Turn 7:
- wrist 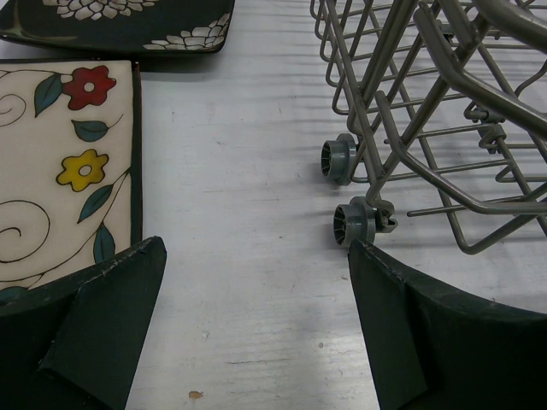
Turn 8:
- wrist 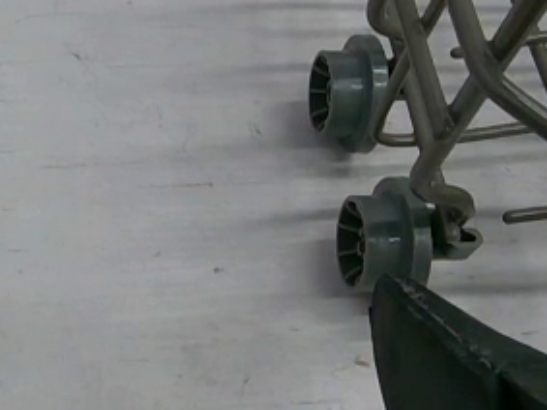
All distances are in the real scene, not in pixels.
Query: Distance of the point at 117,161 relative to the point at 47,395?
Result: ~7.5 cm
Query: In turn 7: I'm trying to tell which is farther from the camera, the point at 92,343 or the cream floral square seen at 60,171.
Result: the cream floral square seen at 60,171
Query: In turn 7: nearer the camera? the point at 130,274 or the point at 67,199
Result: the point at 130,274
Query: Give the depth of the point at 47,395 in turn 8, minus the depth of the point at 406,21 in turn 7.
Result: 6.4 cm
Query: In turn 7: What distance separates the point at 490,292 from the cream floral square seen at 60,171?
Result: ~29.0 cm
